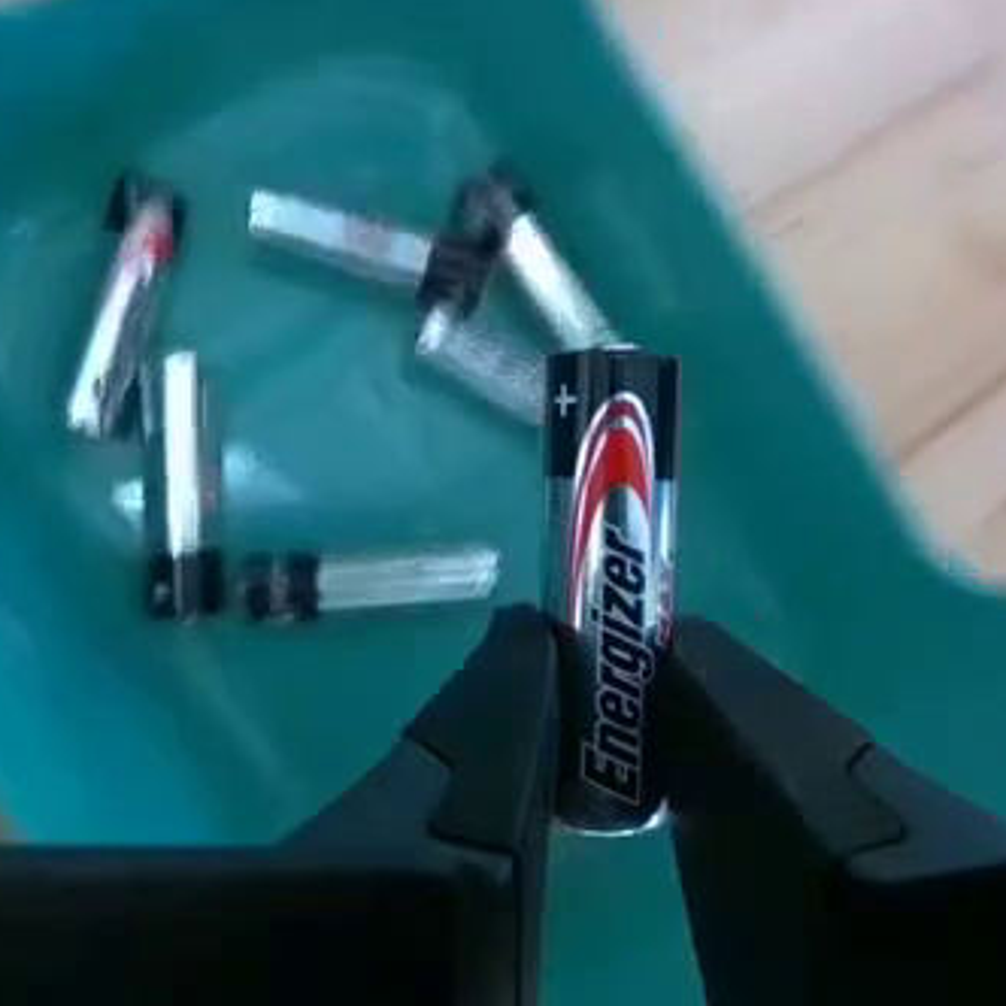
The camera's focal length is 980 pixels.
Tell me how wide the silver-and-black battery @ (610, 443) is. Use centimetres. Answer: About 1.2 centimetres across.
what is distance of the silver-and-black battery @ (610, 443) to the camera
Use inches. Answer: It's 3.7 inches away.
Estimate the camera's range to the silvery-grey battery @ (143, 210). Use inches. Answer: Somewhere near 7.2 inches.
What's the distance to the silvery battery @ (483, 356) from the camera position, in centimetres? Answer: Roughly 20.3 centimetres from the viewpoint.
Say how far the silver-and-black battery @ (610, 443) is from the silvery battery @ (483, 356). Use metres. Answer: About 0.112 metres apart.
